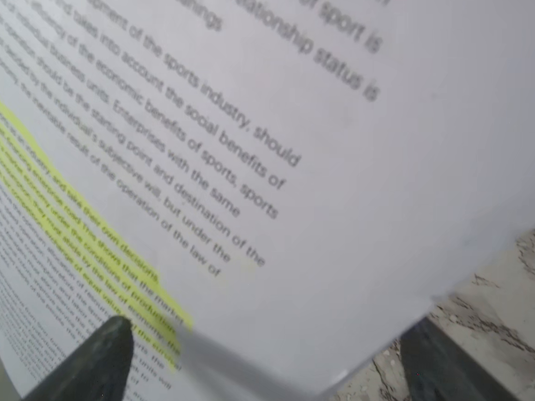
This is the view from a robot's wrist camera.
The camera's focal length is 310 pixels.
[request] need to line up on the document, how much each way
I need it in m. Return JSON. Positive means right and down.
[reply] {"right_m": 0.004, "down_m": -0.071}
